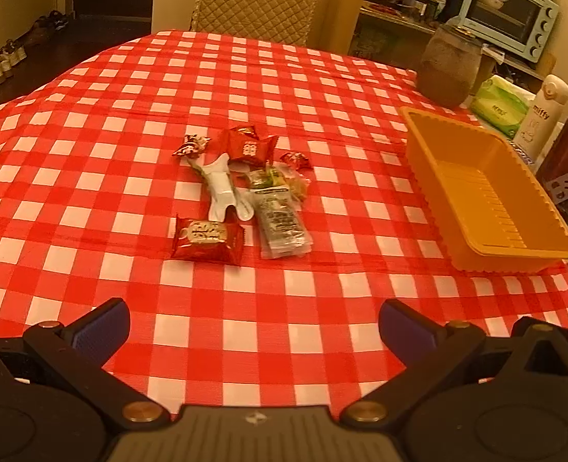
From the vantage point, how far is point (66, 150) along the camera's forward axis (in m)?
0.399

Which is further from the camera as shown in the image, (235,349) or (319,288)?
(319,288)

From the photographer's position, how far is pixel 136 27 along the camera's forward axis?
257.5 centimetres

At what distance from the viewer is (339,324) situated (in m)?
0.327

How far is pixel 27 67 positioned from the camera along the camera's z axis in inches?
75.23

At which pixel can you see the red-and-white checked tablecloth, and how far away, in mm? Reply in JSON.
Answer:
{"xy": [142, 124], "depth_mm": 459}

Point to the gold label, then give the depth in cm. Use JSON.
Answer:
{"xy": [208, 238], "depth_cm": 32.6}

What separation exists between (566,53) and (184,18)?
62.86 inches

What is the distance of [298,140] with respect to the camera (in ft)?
1.665

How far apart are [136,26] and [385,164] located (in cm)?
287.1

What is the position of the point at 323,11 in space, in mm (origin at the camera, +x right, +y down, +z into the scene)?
(176, -894, 1386)

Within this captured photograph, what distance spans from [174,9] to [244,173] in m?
1.308

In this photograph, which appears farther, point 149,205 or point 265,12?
point 265,12

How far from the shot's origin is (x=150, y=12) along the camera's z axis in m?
2.628

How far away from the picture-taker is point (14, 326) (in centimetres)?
24.9

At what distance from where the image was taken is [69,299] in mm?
280

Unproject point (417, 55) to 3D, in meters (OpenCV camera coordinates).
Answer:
(0.599, -0.756, 1.482)

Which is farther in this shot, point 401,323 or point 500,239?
point 500,239

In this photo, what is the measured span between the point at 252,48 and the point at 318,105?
0.242 metres
